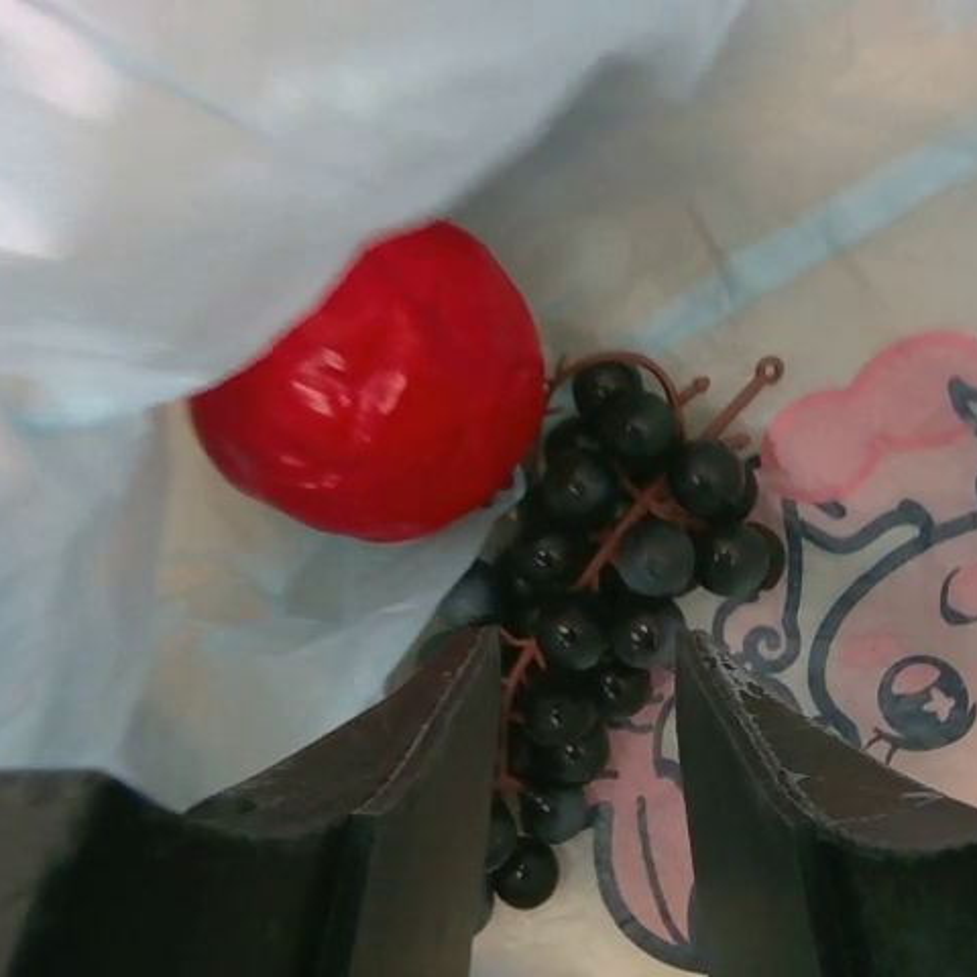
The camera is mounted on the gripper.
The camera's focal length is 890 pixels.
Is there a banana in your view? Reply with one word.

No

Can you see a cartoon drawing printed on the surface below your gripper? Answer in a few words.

Yes, a cartoon is visible

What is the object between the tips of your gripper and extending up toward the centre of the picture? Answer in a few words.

A bunch of dark grapes

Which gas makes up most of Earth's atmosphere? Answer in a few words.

Nitrogen gas

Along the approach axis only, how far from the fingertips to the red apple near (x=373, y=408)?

30 millimeters

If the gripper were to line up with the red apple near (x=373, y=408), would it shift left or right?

Left

